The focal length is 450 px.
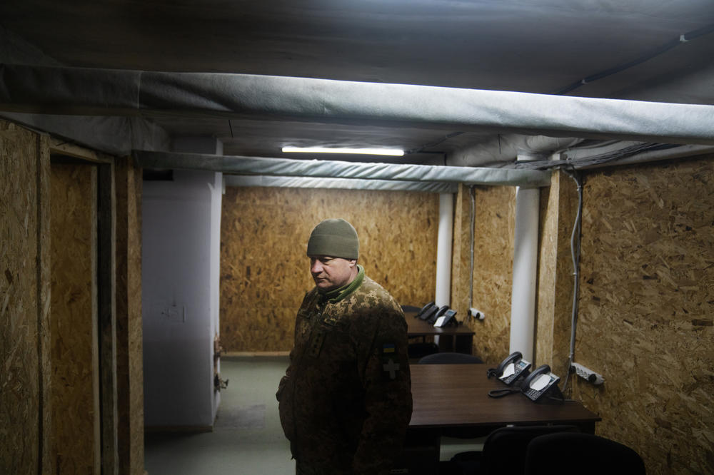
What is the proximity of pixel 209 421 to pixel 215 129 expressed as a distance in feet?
9.66

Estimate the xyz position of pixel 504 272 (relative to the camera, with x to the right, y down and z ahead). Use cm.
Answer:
(163, 39, 494)

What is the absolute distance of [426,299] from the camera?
7.11 m

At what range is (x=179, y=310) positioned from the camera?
453 cm

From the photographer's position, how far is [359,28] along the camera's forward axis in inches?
73.4

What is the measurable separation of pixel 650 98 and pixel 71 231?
11.9 feet

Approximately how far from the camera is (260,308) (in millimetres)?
6867

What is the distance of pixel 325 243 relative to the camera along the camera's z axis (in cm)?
237

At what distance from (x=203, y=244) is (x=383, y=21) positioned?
332cm

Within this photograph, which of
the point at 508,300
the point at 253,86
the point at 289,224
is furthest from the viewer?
the point at 289,224

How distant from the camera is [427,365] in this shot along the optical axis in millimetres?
3898

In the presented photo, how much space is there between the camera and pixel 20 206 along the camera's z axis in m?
1.92

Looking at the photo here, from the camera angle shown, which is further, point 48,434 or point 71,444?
point 71,444

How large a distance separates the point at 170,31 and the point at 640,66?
2240mm

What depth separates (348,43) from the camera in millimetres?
2045

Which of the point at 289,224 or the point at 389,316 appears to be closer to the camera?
the point at 389,316

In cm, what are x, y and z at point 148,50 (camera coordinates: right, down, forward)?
(-100, -90, 215)

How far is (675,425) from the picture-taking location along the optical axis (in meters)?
2.67

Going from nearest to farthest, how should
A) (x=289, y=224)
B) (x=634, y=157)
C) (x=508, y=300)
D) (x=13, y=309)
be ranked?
(x=13, y=309), (x=634, y=157), (x=508, y=300), (x=289, y=224)

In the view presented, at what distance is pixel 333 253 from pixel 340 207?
454 centimetres

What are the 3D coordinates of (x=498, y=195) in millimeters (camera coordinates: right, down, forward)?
(1614, -484, 5098)

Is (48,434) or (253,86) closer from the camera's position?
(253,86)

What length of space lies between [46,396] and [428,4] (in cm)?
240
